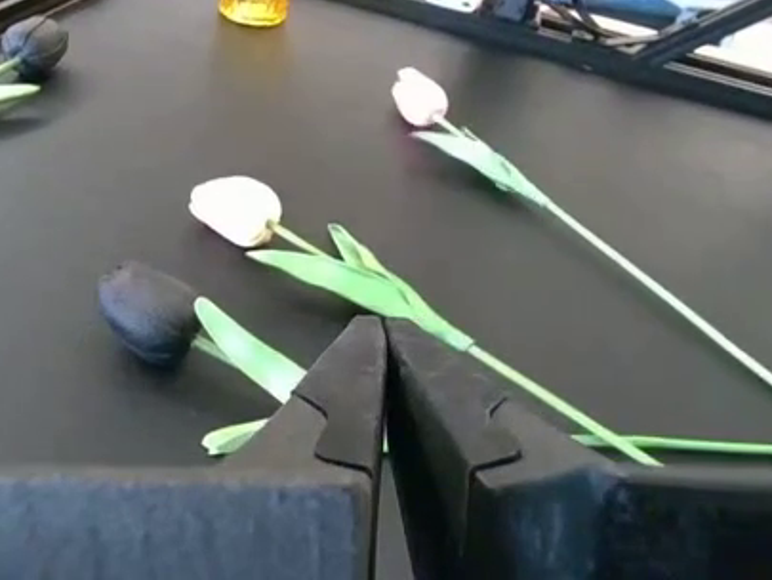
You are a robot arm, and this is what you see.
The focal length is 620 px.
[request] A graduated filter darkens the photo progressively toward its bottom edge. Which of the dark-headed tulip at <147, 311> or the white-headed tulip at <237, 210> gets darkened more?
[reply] The dark-headed tulip
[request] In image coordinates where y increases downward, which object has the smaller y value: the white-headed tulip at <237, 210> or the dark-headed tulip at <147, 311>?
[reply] The white-headed tulip
